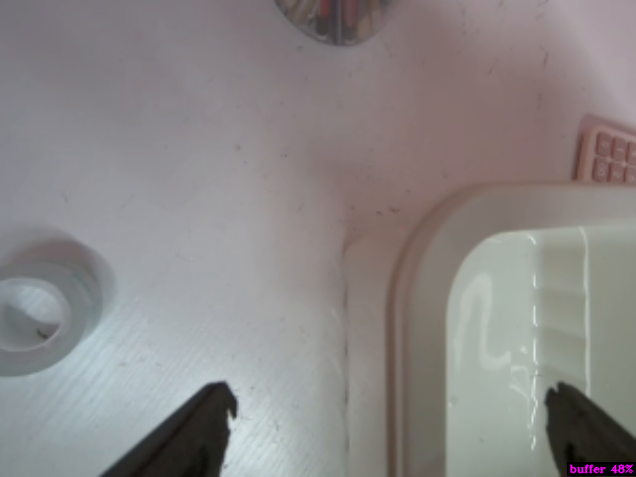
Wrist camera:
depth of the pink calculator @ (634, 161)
25 cm

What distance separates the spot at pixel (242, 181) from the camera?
21 cm

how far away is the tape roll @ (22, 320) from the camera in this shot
20 cm

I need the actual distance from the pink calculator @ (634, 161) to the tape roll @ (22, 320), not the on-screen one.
44 cm

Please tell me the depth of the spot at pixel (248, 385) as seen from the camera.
22 cm

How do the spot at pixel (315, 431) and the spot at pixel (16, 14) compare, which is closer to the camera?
the spot at pixel (16, 14)

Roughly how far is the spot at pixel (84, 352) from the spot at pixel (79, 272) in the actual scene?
4 cm

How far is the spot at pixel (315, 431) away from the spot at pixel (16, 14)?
26 cm

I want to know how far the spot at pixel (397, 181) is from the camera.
23 cm

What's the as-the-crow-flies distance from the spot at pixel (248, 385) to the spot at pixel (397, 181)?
15 cm

